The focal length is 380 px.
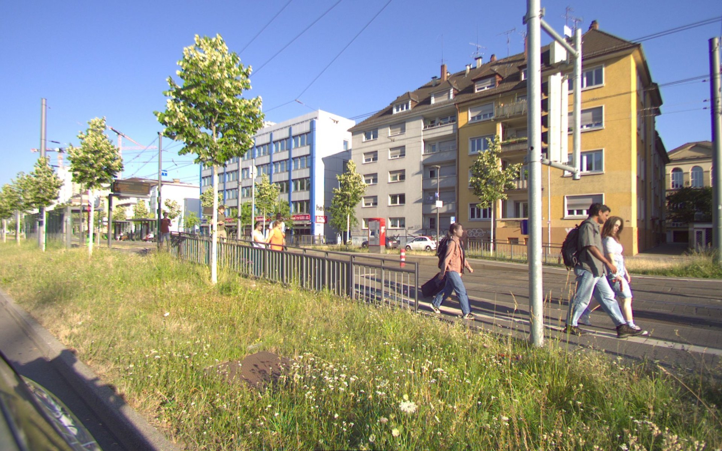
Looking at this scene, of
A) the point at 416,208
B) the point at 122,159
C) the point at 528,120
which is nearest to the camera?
the point at 528,120

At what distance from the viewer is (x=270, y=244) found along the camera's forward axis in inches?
412

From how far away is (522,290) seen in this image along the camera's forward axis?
9.32 meters

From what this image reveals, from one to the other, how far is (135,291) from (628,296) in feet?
29.8

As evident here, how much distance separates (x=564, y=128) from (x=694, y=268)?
11.6 meters

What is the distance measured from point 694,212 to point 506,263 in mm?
74219

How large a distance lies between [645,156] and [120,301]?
135ft

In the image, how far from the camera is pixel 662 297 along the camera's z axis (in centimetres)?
837

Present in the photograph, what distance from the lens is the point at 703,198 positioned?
66707 mm

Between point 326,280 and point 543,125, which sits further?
point 326,280

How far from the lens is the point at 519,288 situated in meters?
9.96

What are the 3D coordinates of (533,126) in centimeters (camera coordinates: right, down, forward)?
(226, -121, 477)

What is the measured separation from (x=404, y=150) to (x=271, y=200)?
61.4ft

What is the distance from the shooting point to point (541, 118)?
4.75 m

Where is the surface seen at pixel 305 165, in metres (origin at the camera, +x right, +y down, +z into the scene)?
(-7.55, -8.56, 56.32)

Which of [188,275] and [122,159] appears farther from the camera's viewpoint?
[122,159]

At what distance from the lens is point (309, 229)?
55.6 meters

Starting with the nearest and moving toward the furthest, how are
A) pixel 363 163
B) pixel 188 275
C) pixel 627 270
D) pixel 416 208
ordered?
pixel 627 270
pixel 188 275
pixel 416 208
pixel 363 163

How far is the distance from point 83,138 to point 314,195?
40.3 meters

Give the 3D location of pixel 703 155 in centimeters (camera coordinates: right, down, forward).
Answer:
(7043, -1359, 7589)

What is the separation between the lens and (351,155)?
200 ft

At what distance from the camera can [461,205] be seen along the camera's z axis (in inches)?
1537

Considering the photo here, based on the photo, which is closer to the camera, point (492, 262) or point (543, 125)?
point (543, 125)
